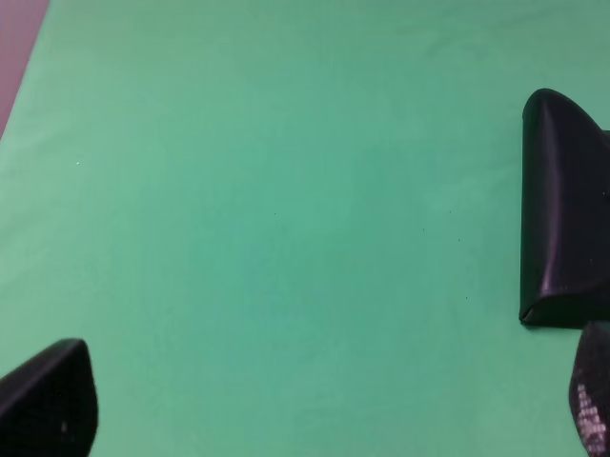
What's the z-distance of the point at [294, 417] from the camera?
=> Maybe 12.9 in.
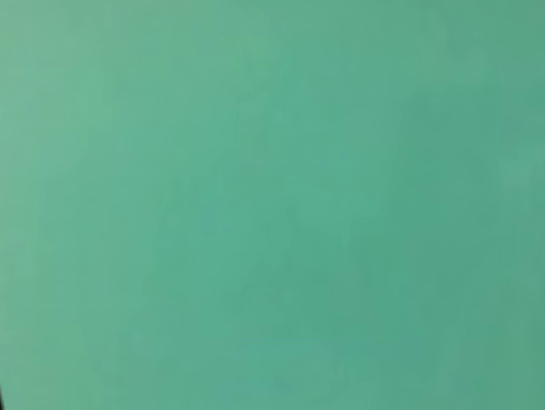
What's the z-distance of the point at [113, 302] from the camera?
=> Maybe 14.9 in.
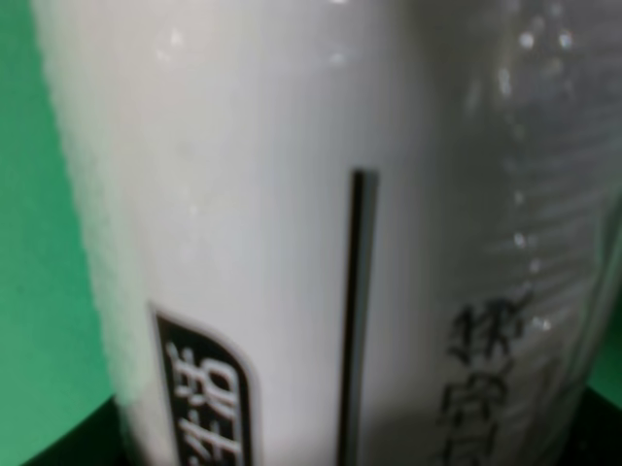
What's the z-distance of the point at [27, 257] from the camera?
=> Maybe 5.7 in.
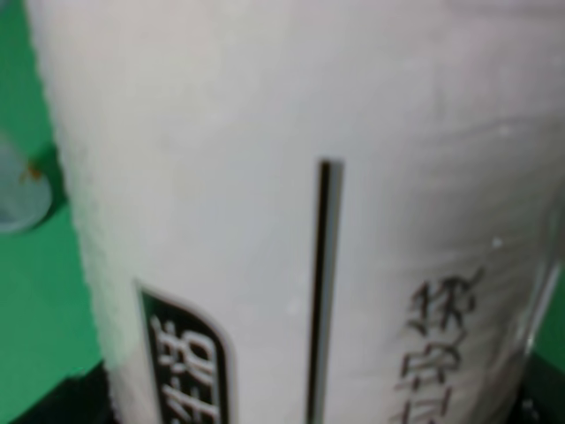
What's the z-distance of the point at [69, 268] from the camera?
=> Maybe 13.7 in.
